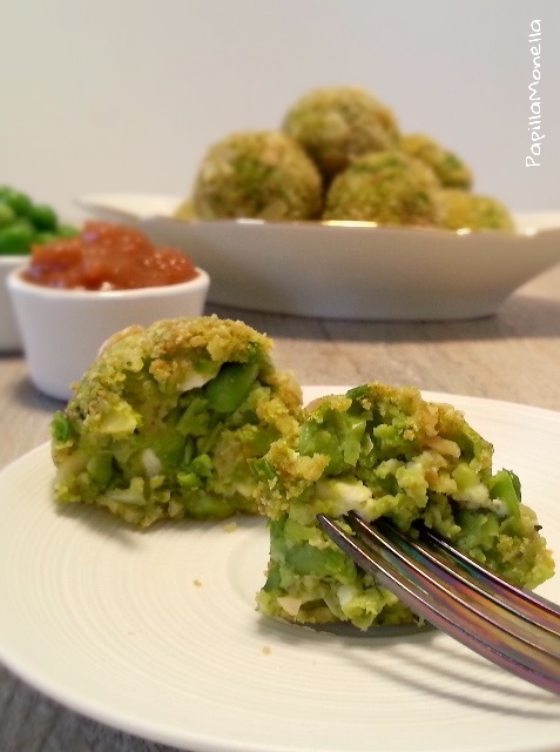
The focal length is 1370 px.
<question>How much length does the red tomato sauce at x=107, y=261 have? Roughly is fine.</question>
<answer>approx. 5 centimeters</answer>
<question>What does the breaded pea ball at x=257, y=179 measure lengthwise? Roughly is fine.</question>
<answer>approx. 4 centimeters</answer>
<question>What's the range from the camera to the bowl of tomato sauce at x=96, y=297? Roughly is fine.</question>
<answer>approx. 39 centimeters</answer>
